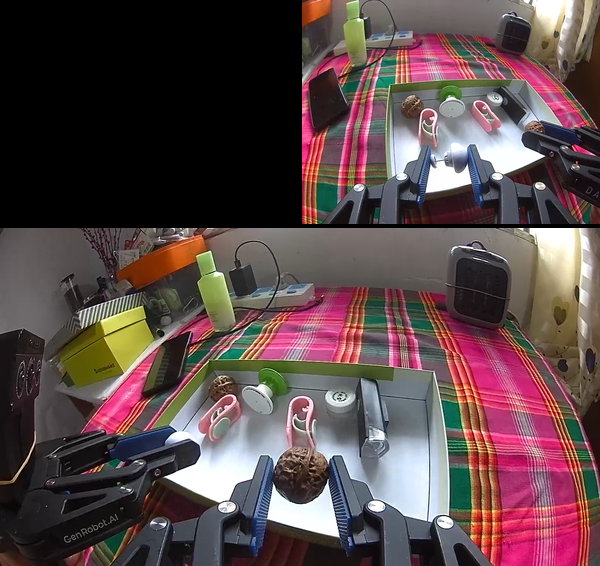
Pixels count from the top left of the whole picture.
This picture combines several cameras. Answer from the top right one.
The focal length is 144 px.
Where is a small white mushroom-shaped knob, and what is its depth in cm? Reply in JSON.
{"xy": [457, 159], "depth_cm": 10.6}
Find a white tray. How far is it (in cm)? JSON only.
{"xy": [530, 91], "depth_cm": 23.5}
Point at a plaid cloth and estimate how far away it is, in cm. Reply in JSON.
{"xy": [332, 164], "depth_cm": 12.8}
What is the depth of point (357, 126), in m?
0.17
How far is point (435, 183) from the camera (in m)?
0.14
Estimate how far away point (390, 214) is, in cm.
4.9
